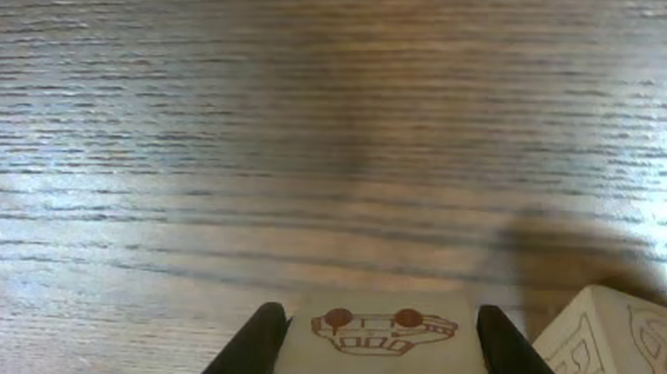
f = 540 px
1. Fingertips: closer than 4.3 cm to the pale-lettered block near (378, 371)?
Yes
